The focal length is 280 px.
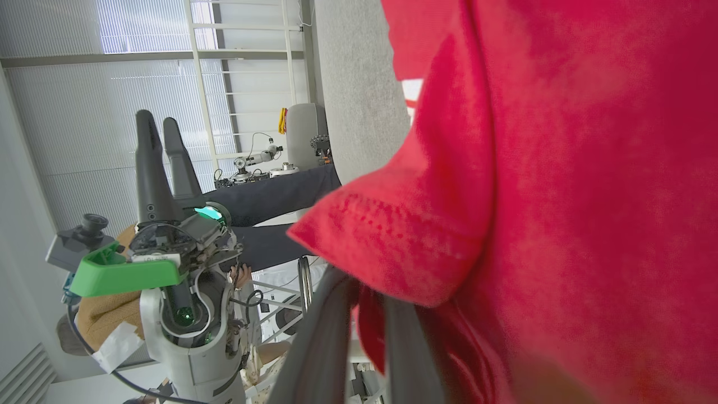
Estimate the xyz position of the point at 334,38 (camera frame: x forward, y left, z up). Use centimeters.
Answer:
(28.3, 2.4, 16.9)

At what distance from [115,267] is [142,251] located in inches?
0.77

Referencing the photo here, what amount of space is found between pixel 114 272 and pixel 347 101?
0.24m

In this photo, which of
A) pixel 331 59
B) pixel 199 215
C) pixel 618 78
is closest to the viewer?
pixel 618 78

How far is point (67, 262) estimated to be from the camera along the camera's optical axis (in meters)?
0.22

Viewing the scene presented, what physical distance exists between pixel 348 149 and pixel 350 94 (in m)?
0.07

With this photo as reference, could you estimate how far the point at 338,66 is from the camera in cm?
28.7

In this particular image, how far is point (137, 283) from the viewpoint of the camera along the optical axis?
0.632 feet

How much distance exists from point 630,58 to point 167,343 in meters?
0.33

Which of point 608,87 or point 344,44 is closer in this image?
point 608,87

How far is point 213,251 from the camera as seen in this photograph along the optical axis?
24.0 cm

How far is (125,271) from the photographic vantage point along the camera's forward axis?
0.629ft

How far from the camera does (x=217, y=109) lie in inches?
89.04

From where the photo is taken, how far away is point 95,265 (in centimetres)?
20.0

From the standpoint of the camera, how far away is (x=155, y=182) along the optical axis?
0.21 meters

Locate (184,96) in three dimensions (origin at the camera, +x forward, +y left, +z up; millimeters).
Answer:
(2222, 1411, 866)

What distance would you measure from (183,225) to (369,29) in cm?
20.2

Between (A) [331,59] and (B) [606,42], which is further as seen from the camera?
(A) [331,59]

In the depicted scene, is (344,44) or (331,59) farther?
(331,59)

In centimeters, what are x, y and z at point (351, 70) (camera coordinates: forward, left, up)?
(24.6, 0.5, 11.8)

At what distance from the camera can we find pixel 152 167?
0.697 feet

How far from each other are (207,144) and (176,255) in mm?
2333

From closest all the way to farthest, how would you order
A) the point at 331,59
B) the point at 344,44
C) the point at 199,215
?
the point at 199,215 < the point at 344,44 < the point at 331,59
